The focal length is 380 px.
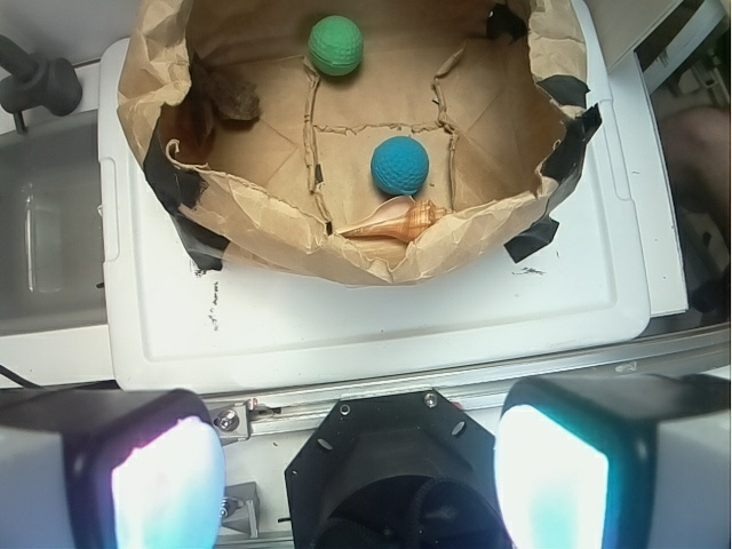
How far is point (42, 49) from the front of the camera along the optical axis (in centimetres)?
29.4

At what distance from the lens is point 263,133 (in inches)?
11.60

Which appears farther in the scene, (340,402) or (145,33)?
(340,402)

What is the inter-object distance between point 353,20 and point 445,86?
0.09 meters

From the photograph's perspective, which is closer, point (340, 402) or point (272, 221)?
point (272, 221)

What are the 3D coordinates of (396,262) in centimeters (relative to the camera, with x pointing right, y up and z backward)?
(2.0, 0.7, -15.4)

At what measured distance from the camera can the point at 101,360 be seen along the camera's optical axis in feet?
0.99

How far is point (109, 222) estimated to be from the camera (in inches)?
11.57

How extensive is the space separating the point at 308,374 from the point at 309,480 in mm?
75

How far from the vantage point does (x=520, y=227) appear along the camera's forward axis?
6.73 inches

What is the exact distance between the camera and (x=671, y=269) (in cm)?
28.0

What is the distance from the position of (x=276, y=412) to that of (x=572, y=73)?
0.923 ft

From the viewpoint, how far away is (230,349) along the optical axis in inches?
11.25

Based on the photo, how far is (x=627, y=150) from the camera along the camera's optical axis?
28.7 centimetres

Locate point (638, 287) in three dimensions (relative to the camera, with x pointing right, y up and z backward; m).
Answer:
(0.226, -0.006, -0.279)

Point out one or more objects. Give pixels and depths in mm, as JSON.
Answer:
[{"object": "green ball", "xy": [336, 45], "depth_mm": 262}, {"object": "seashell", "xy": [395, 220], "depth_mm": 274}, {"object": "brown paper bowl", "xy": [343, 246], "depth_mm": 154}, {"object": "metal rail", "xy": [479, 382], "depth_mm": 275}, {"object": "white tray", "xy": [378, 321], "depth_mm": 283}, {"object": "blue ball", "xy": [399, 166], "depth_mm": 261}]

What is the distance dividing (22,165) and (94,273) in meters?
0.13
